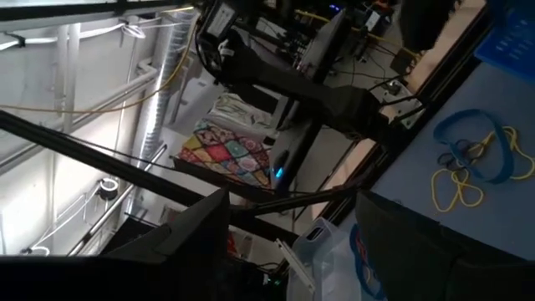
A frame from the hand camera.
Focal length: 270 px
the basket at (506, 50) left/right of gripper: right
Camera frame vertical offset sign from the gripper's centerline for the basket at (506, 50): up
tool tip to the basket at (506, 50) along axis (cm): 28.6
